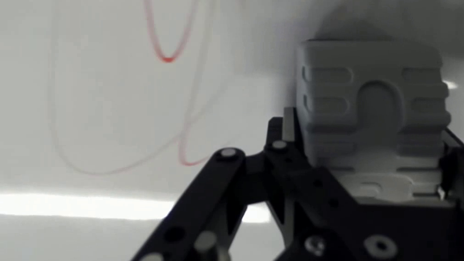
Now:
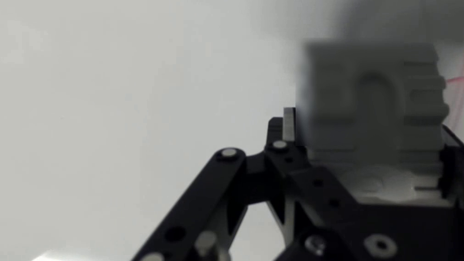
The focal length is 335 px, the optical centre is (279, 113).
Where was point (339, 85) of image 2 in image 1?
moved
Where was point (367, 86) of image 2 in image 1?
moved
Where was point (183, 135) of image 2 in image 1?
out of view
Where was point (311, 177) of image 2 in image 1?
on the gripper
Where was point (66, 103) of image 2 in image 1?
out of view
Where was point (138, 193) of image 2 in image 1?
out of view
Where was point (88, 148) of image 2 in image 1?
out of view
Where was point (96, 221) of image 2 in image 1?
out of view
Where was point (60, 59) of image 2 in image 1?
out of view
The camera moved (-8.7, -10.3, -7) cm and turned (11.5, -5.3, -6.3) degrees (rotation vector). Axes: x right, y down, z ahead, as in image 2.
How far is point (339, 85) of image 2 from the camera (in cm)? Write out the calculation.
Match in image 1: it moved, so can't triangulate
Estimated depth: about 13.4 cm
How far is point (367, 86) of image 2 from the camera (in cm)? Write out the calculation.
Match in image 1: it moved, so can't triangulate
Estimated depth: about 13.6 cm
